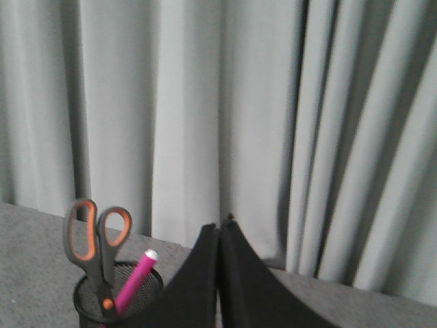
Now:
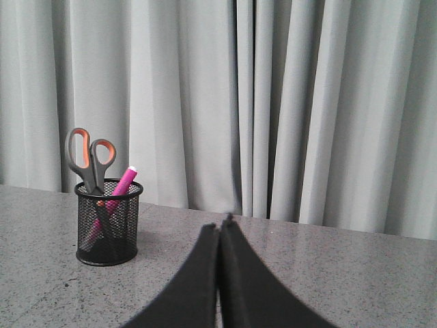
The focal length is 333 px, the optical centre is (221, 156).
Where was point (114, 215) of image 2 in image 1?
out of view
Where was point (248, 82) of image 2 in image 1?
[309, 116]
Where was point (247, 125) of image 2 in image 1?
[302, 170]
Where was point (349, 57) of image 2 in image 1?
out of view
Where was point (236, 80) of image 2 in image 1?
[292, 110]
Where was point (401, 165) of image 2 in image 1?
out of view
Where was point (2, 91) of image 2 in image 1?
[7, 94]
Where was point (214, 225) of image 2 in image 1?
on the gripper
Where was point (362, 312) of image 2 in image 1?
out of view
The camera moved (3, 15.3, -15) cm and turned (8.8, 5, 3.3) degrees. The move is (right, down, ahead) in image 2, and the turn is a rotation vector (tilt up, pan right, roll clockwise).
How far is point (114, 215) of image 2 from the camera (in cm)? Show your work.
Match in image 1: out of view, so can't triangulate
Estimated depth ≈ 44.6 cm
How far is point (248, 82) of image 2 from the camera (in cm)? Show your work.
Match in image 1: (309, 116)
Lens distortion: small
With the camera's turn undone = (309, 116) rotated by (-8.8, -5, -3.3) degrees = (277, 164)
Disparity in y = 164 − 82 = 82 px
Pixels from centre = 164 − 156 = 8 px
Depth = (focal length × move down − pixels from centre × move ahead) ÷ disparity = (333 × 15.3 − 8 × (-15)) ÷ 82 = (5094.9 − (-120)) ÷ 82 = 5214.9 ÷ 82 = 63.6 cm
